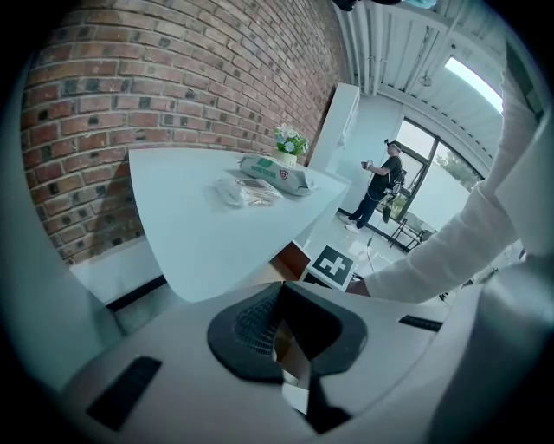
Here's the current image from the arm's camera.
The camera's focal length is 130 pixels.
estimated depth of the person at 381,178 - 65 inches
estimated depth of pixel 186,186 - 7 inches
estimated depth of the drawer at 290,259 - 17 inches
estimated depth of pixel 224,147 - 25 inches
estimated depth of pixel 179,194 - 6 inches
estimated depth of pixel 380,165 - 85 inches
